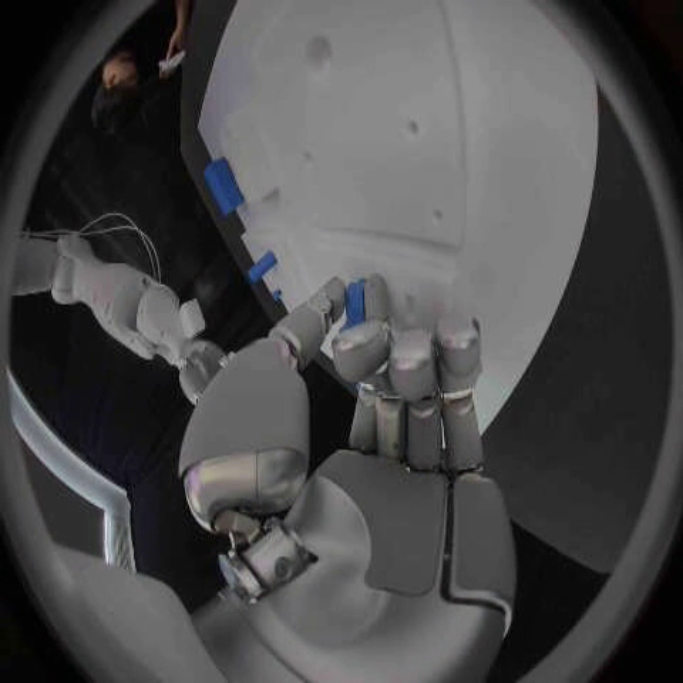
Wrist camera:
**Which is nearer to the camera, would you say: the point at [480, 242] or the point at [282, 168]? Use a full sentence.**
Between the point at [480, 242] and the point at [282, 168], the one more in the foreground is the point at [480, 242].

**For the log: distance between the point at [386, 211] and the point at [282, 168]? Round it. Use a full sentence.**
The actual distance between the point at [386, 211] and the point at [282, 168] is close to 10 cm.

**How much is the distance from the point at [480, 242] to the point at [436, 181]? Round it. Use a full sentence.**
The distance from the point at [480, 242] to the point at [436, 181] is 3 cm.

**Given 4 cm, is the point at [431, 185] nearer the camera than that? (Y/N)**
N

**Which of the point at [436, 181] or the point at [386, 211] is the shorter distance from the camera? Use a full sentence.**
Between the point at [436, 181] and the point at [386, 211], the one more in the foreground is the point at [436, 181].

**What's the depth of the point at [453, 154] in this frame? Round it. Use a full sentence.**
The depth of the point at [453, 154] is 6 cm.

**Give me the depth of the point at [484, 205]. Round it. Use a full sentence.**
In camera coordinates, the point at [484, 205] has a depth of 6 cm.

